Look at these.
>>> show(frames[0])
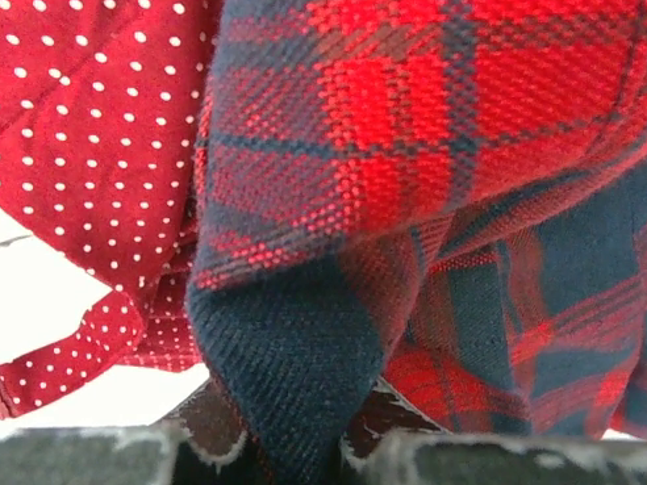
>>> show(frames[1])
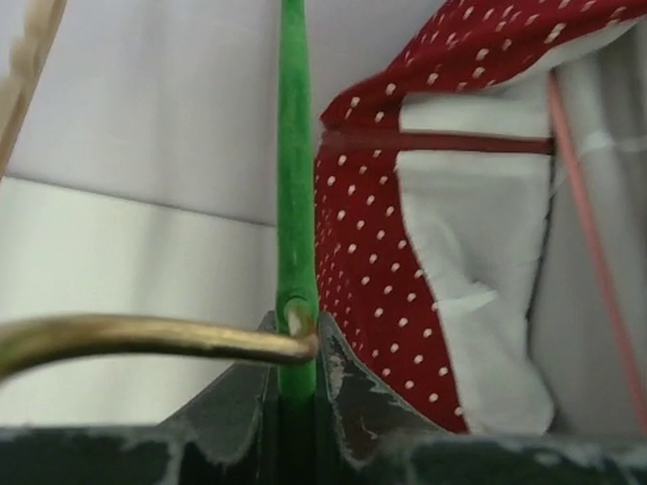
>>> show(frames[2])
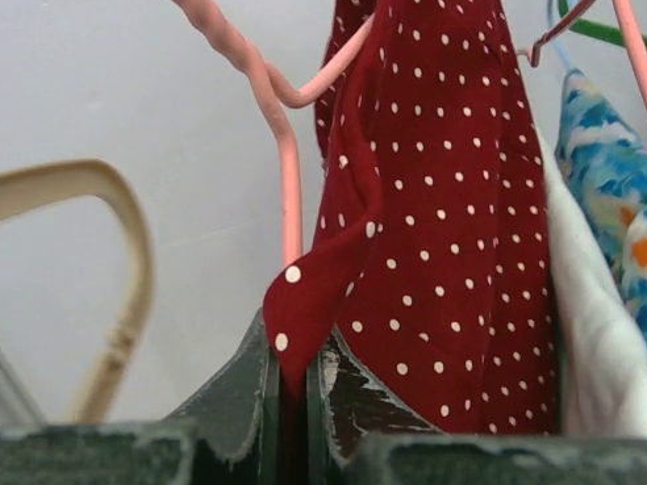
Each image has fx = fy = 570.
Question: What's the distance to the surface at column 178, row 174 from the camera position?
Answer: Approximately 21.9 in.

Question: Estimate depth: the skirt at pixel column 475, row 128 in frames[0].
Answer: Approximately 2.7 in.

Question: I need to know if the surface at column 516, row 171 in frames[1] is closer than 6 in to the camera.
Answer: No.

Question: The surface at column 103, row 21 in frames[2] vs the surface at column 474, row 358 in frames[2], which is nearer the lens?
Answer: The surface at column 474, row 358 in frames[2].

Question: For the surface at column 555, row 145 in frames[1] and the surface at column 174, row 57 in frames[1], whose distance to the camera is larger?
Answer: The surface at column 174, row 57 in frames[1].

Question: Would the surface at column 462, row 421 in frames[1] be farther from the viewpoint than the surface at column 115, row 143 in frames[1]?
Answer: No.

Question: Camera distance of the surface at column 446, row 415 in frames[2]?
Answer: Approximately 6.3 in.

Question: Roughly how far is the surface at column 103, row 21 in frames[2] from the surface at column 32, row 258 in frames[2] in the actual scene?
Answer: Approximately 9.9 in.

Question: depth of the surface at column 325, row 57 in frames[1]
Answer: Approximately 15.3 in.

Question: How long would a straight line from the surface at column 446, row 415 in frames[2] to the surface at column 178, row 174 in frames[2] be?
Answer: Approximately 17.7 in.

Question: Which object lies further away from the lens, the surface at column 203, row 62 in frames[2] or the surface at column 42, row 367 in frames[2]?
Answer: The surface at column 42, row 367 in frames[2].

